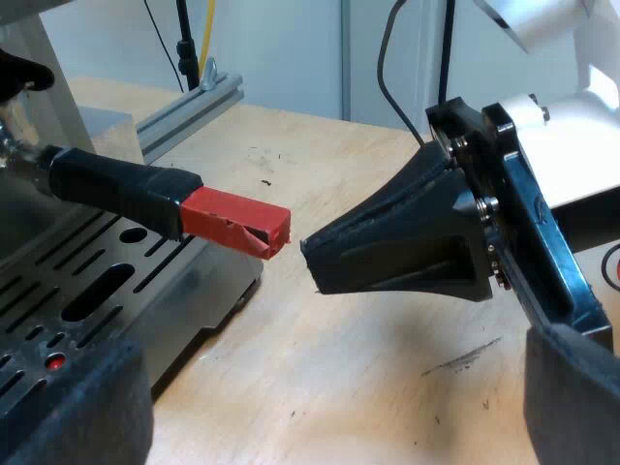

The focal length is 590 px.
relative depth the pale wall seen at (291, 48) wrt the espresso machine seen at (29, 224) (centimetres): 108
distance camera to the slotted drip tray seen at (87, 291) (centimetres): 36
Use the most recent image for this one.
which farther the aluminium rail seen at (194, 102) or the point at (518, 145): aluminium rail seen at (194, 102)
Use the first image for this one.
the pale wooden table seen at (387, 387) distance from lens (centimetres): 37
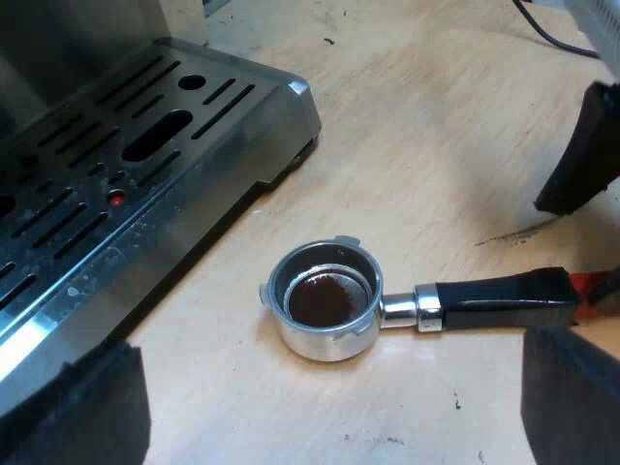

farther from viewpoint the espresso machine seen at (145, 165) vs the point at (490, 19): point at (490, 19)
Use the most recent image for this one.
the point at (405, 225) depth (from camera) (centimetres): 38
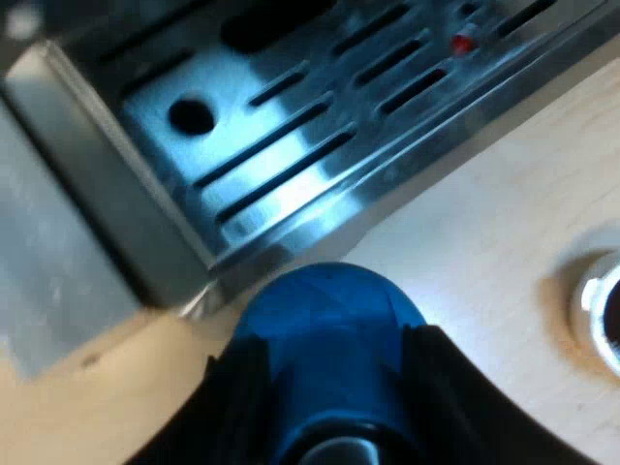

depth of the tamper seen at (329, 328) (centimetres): 12
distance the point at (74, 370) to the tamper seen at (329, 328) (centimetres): 18
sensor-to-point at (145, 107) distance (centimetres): 23
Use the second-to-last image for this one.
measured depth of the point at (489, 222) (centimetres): 38
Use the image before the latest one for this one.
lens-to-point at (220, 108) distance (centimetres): 38
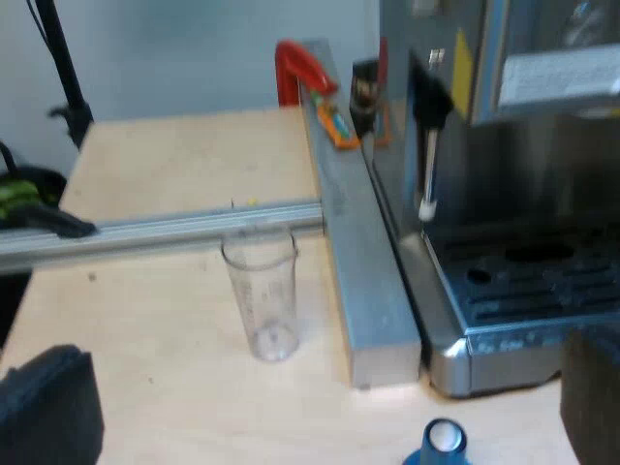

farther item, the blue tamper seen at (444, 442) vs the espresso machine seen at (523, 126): espresso machine
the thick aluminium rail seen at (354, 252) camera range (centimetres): 49
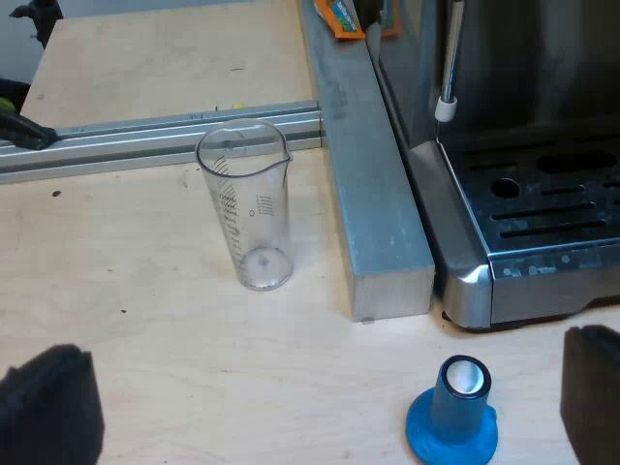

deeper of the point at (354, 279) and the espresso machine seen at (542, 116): espresso machine seen at (542, 116)
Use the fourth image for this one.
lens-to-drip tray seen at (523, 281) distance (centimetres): 45
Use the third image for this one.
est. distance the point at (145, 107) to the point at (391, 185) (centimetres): 10
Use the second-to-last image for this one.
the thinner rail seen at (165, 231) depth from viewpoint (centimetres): 57
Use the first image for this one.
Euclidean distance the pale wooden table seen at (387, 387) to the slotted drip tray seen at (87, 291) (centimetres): 20
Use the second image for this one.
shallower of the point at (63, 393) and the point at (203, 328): point at (63, 393)
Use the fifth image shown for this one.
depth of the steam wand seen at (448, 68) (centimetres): 38
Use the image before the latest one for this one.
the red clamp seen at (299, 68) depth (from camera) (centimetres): 73
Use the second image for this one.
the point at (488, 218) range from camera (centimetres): 39
